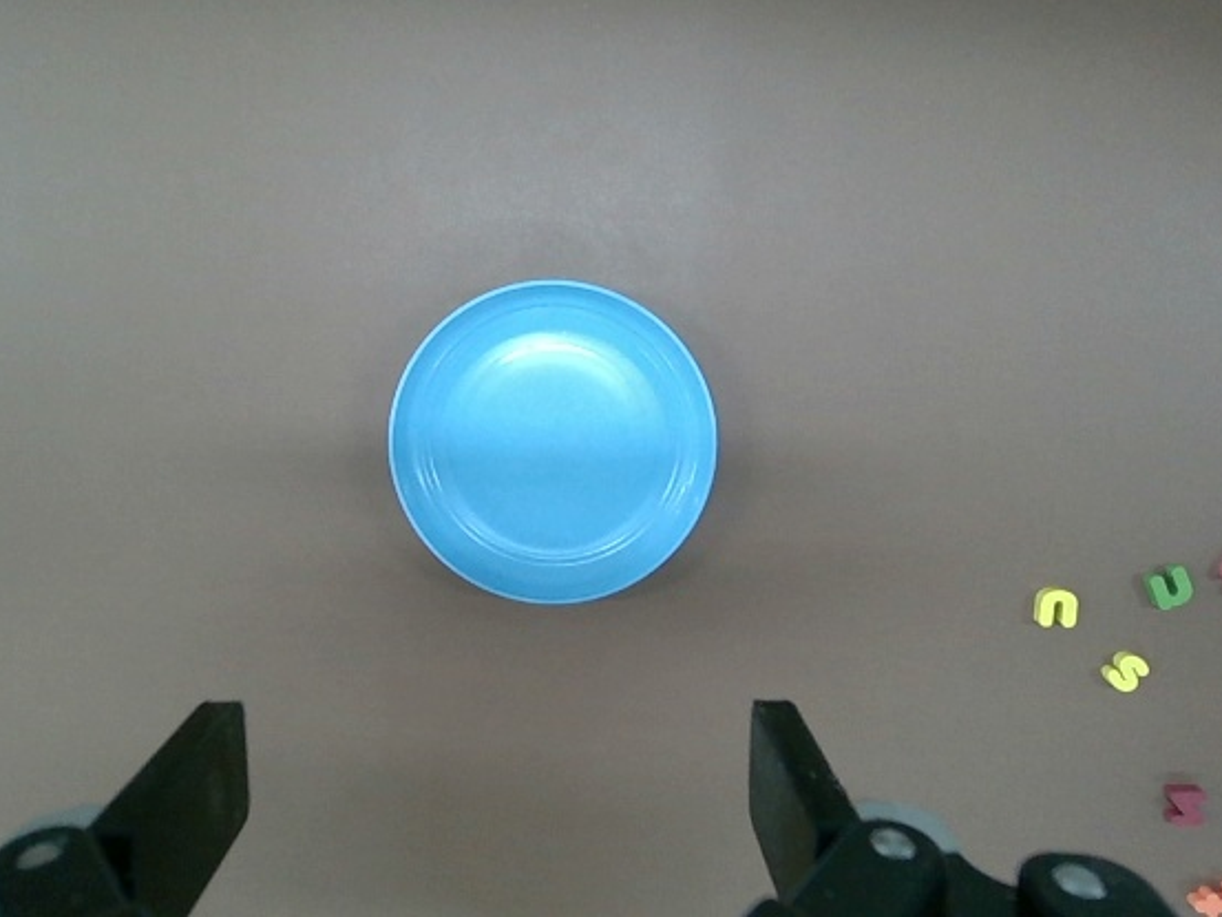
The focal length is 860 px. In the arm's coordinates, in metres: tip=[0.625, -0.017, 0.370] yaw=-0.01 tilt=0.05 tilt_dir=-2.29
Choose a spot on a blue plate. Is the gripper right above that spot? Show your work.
Blue plate: at (551, 414)
Where the gripper would land: (558, 421)
Gap right in the image ≈ -0.004 m
Gap up in the image ≈ 0.004 m
Image right, in the arm's axes = (cos(yaw), sin(yaw)) = (cos(-0.01), sin(-0.01)) = (1.000, -0.010)
Image up, in the arm's axes = (-sin(yaw), cos(yaw)) = (0.010, 1.000)
Move = gap right * image right + gap up * image up = -0.004 * (1.000, -0.010) + 0.004 * (0.010, 1.000) = (-0.004, 0.004) m
Target = tip + move = (0.625, -0.017) + (-0.004, 0.004) = (0.621, -0.013) m
Length of the move = sqrt((-0.004)^2 + 0.004^2) = 0.006 m
Lined up (within 0.02 m)? 0.006 < 0.02, so yes
